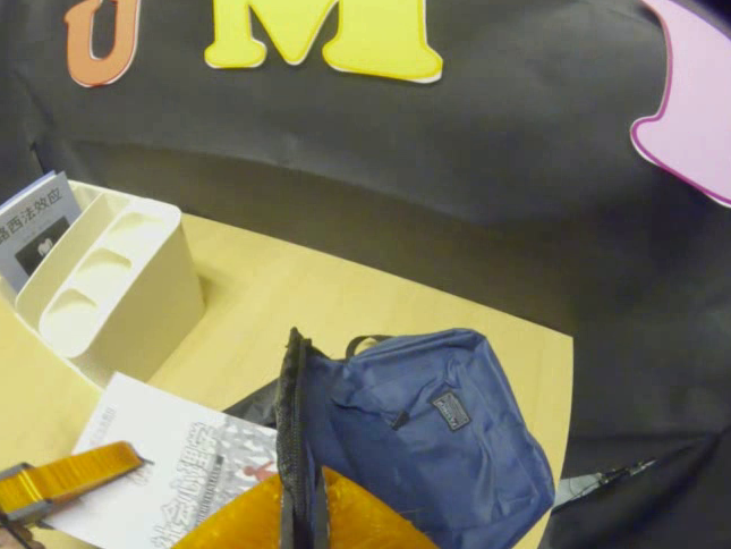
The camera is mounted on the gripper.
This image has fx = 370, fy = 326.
farther one between the point at (493, 382) and the point at (554, 376) = the point at (554, 376)
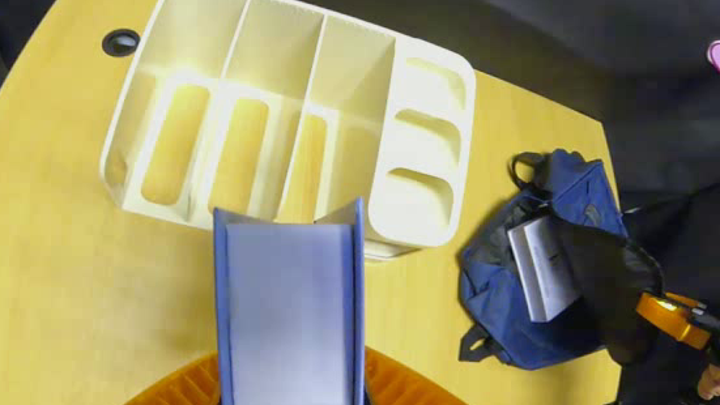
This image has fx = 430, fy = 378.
farther one between the point at (194, 314) and the point at (281, 106) = the point at (281, 106)
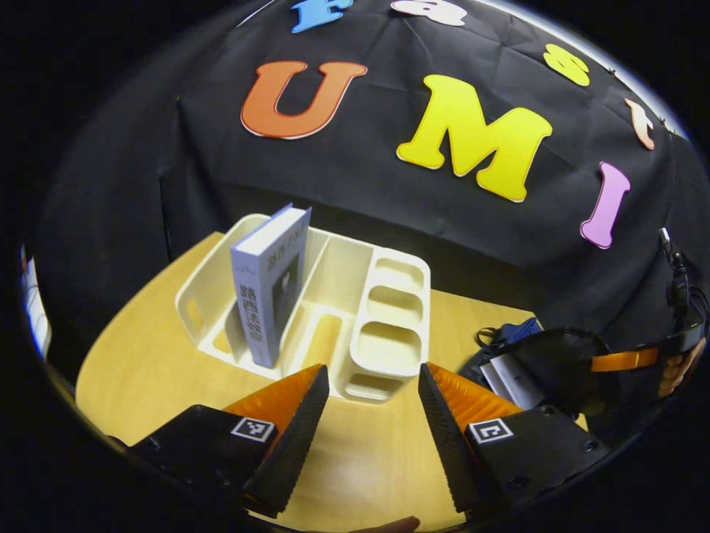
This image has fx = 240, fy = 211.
farther one between the point at (425, 175) and the point at (531, 420) = the point at (425, 175)
